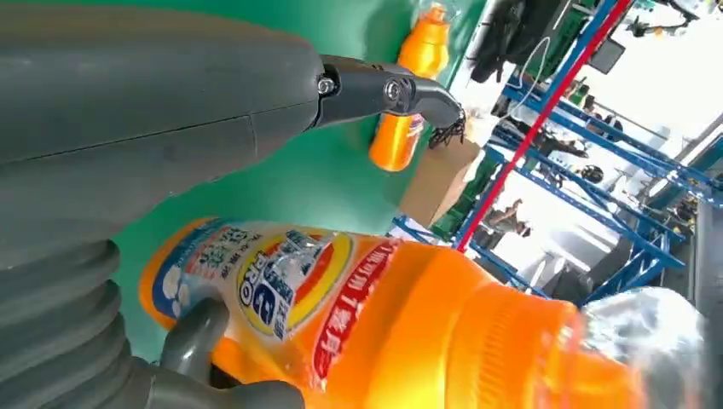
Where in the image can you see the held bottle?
[393, 324]

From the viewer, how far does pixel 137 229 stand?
1.100 ft
